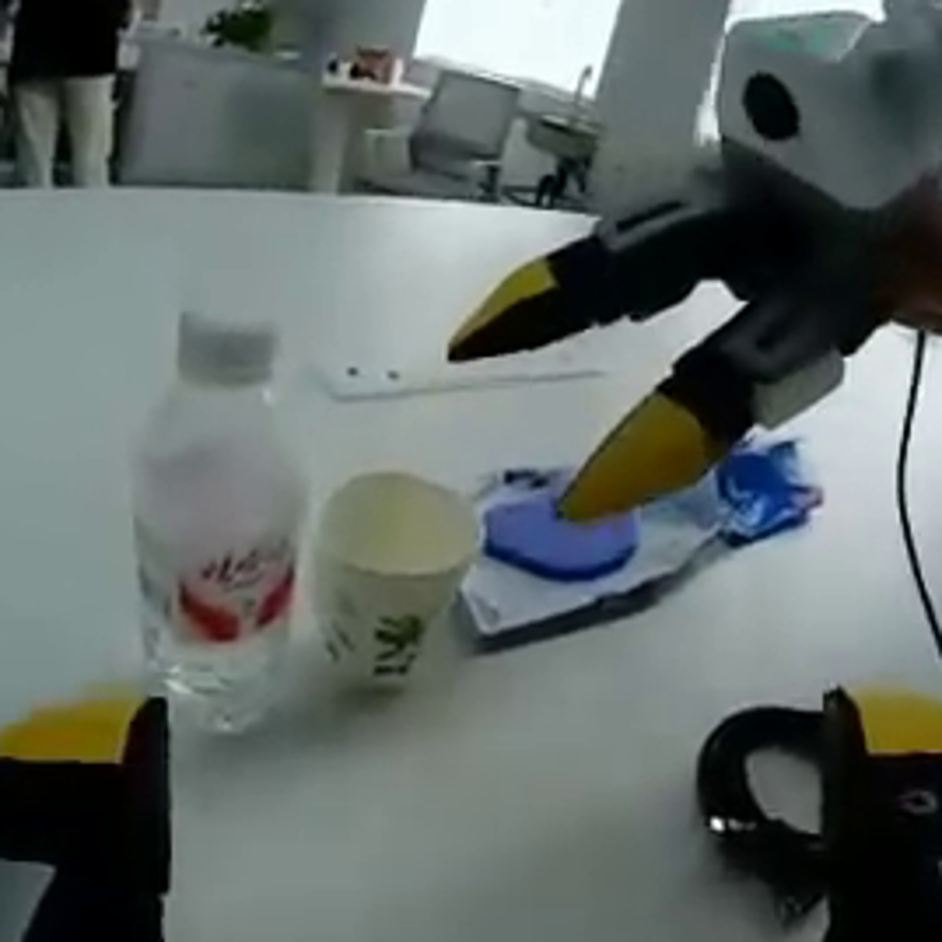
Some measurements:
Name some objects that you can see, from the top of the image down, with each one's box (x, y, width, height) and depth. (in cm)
1. office chair: [361, 70, 161, 133]; 319.1 cm
2. clear plastic bottle: [133, 312, 175, 420]; 21.6 cm
3. white power strip: [312, 343, 294, 60]; 57.1 cm
4. blue wet wipes pack: [462, 438, 361, 210]; 40.5 cm
5. paper cup: [315, 473, 168, 213]; 30.0 cm
6. black coiled cable: [697, 707, 129, 214]; 25.0 cm

